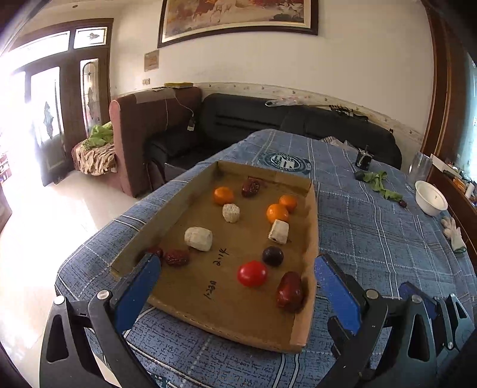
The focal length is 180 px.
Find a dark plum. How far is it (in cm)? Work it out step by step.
Location: (273, 255)
Edges: (269, 266), (276, 246)
Size in the image = sqrt((276 - 269)**2 + (266 - 246)**2) = 21 px
True size ~ 2.6 cm
Distance = focal length * true size / size in the image = 180 * 2.6 / 21 = 22.3 cm
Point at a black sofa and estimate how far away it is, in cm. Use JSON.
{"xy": [298, 119], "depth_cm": 128.3}
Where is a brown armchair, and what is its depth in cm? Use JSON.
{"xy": [143, 125], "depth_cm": 125.3}
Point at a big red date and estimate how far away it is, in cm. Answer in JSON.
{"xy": [289, 291], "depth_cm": 16.5}
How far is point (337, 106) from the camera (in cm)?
125.9
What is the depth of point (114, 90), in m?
2.257
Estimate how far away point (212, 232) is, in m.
0.259
